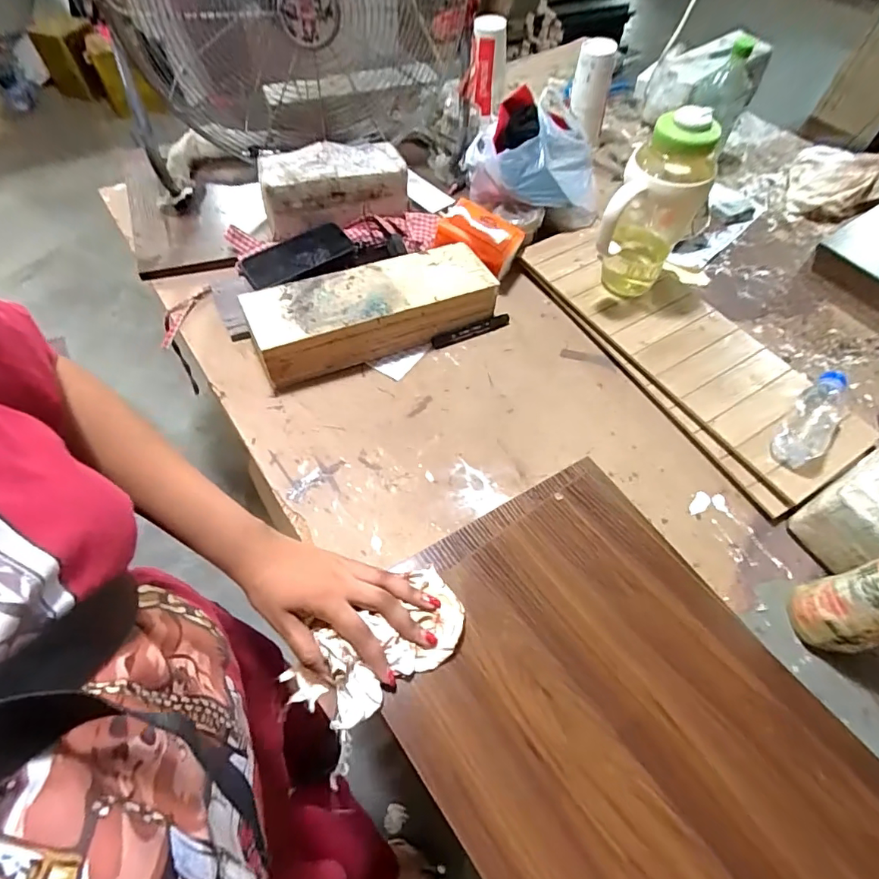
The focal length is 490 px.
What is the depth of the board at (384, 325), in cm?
68.0
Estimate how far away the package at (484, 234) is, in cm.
75.0
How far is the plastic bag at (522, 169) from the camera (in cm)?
80.0
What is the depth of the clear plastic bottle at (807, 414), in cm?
60.1
